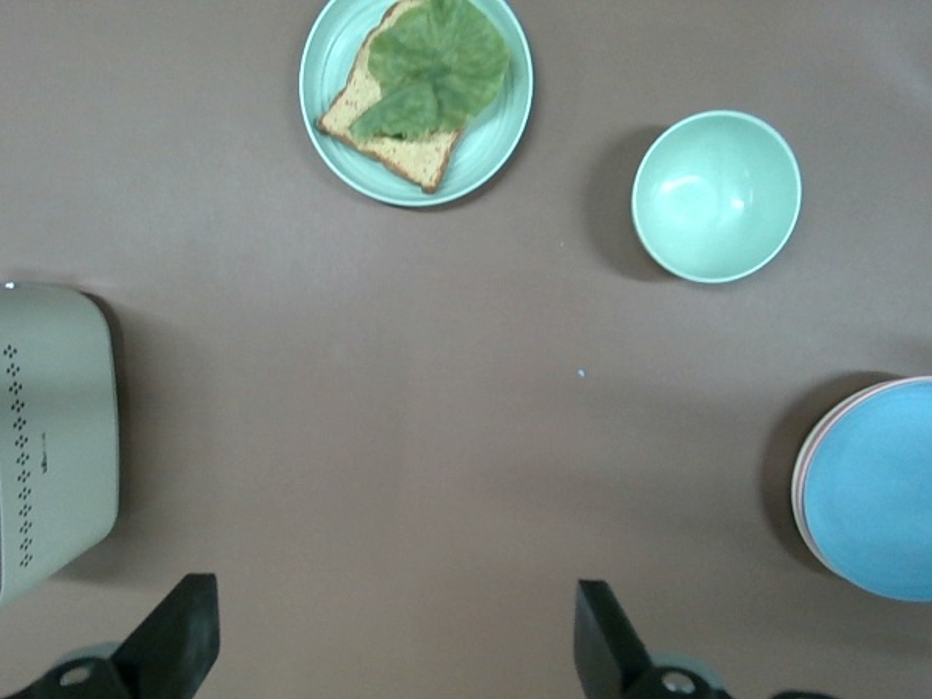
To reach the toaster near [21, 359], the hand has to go left.
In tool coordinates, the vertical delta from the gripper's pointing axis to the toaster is 5.5cm up.
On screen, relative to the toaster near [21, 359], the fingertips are lower.
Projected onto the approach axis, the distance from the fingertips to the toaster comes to 28.6cm.
